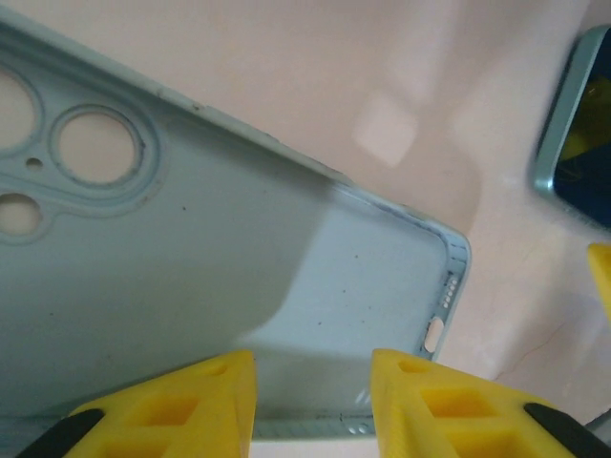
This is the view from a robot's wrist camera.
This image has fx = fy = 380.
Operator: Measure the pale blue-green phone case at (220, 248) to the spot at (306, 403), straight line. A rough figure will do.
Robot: roughly 58 millimetres
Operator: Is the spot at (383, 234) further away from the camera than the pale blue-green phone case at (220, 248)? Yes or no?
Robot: yes
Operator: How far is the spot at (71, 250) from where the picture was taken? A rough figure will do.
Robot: roughly 71 millimetres
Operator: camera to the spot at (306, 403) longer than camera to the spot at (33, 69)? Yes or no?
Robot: yes
